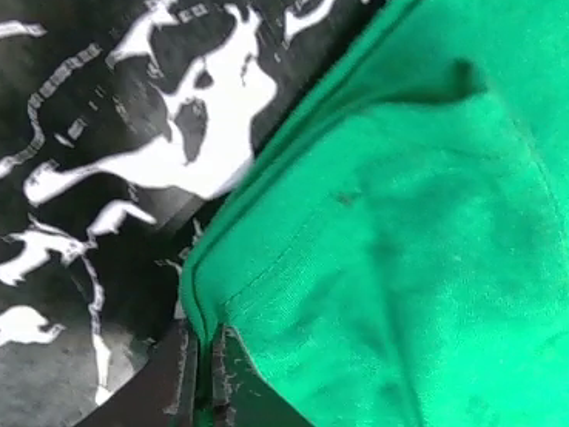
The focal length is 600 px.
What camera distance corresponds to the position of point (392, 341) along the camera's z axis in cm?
17.2

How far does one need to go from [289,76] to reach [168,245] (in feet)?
0.15

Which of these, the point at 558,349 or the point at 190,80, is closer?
the point at 190,80

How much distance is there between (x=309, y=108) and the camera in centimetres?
13.7

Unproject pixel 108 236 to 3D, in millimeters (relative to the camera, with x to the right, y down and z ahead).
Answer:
(-39, 5, 130)

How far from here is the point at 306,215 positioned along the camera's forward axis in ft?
0.48

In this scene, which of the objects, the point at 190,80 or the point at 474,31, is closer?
the point at 190,80

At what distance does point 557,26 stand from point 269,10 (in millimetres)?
76

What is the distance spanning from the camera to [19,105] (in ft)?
0.37

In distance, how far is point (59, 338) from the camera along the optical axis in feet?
0.44

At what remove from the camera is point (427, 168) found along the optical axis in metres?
0.15

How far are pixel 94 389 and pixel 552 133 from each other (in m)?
0.14

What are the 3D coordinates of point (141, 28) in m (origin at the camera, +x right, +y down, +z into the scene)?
(-0.028, -0.036, 0.117)

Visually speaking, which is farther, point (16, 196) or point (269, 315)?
point (269, 315)

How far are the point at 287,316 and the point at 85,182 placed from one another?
0.06m

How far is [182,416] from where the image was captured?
0.292ft

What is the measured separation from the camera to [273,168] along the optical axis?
5.41 inches

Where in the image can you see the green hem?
(446, 230)
